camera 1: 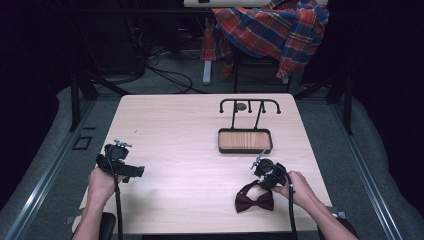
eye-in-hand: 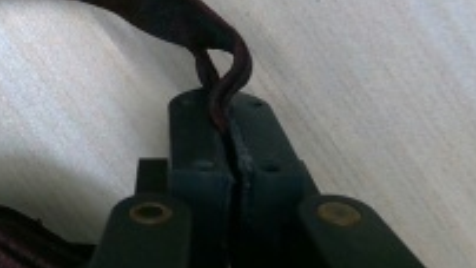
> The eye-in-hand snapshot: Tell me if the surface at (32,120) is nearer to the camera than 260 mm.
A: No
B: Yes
B
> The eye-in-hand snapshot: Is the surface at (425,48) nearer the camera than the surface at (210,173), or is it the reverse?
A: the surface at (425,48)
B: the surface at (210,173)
B
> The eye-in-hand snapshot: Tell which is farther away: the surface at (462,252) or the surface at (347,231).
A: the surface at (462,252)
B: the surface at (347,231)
A
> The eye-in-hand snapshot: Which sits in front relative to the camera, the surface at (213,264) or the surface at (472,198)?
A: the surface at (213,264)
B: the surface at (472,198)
A
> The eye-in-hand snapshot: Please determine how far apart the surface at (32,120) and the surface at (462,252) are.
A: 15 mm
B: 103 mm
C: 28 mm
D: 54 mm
B
